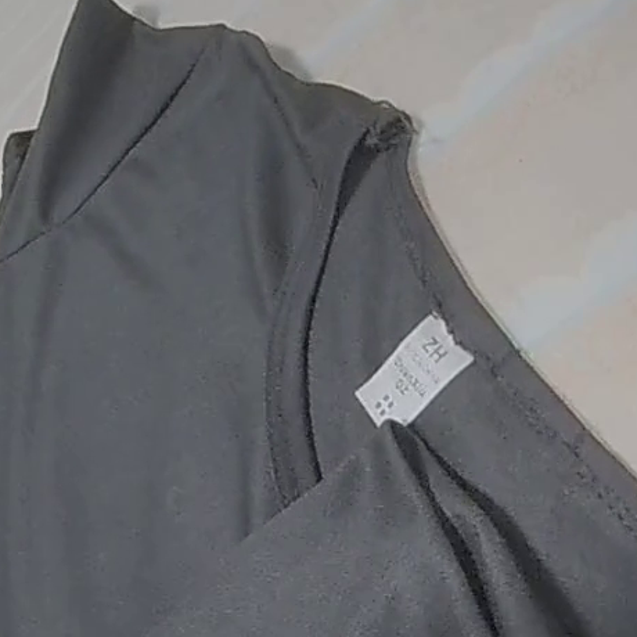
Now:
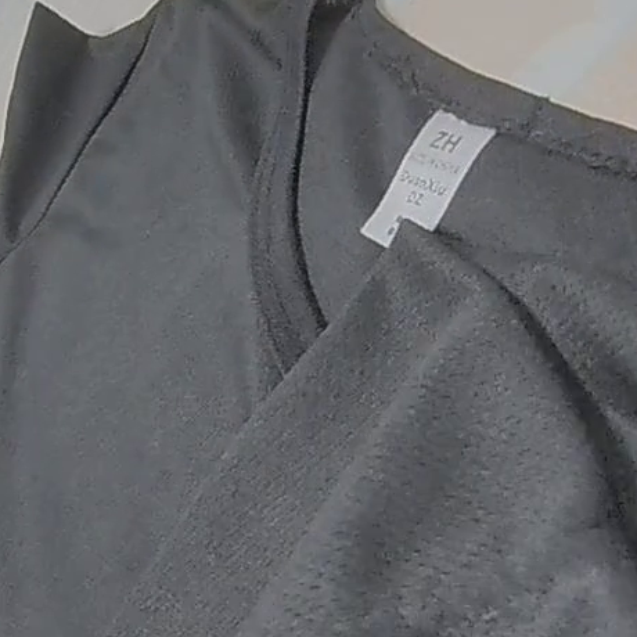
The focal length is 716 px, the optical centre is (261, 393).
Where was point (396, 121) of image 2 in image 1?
[402, 299]
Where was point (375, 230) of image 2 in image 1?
[367, 398]
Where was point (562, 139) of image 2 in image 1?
[519, 392]
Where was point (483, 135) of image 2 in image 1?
[463, 359]
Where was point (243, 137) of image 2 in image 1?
[272, 243]
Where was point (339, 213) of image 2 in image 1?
[342, 365]
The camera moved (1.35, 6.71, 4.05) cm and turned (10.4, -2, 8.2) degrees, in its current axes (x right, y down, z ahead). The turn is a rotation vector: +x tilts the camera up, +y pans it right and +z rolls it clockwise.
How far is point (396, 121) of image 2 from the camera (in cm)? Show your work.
Match in image 1: (402, 299)
Lens distortion: too large to triangulate
Estimated depth ≈ 16.0 cm
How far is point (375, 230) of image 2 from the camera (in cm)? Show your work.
Match in image 1: (367, 398)
Lens distortion: small
Corrected for the turn = (367, 398) rotated by (-10.4, 2, -8.2) degrees = (404, 512)
Shift in y = 512 - 230 = 282 px
Pixels from centre = 512 - 393 = 119 px
Depth = (focal length × move down - pixels from centre × move ahead) / shift = (716 × 6.71 - 119 × 4.05) / 282 = (4804.36 - 481.95) / 282 = 4322.41 / 282 = 15.3 cm
